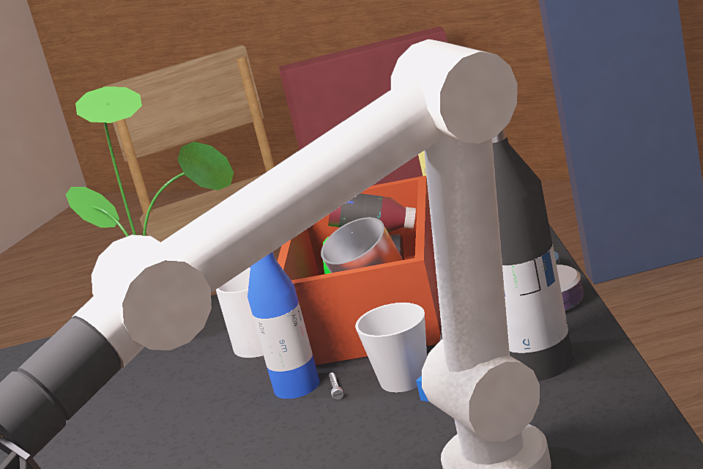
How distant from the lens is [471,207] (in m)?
1.317

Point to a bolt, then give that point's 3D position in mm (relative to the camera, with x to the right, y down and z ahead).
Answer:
[335, 389], at (-19, 191, 1679)

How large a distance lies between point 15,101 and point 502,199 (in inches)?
163.51

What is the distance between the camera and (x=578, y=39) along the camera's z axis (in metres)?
3.641

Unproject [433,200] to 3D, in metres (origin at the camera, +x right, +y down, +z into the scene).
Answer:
(0.080, -0.033, 1.334)

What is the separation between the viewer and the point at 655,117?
3.744 m

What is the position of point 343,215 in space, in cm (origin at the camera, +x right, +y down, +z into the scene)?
(-1.2, -2.7, 188.2)

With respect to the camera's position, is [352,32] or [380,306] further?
[352,32]

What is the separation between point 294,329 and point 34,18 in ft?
13.377

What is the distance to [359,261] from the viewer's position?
1730 millimetres

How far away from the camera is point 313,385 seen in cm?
172.2

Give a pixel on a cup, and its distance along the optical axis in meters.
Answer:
(396, 349), 1.635 meters

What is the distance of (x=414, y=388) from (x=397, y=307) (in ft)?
0.344

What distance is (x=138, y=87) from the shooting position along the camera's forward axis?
3819 millimetres

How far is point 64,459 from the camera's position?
170.2 cm

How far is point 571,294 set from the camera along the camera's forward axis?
1751 mm

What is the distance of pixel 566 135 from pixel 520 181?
226.6 centimetres

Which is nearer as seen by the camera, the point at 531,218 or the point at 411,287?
the point at 531,218
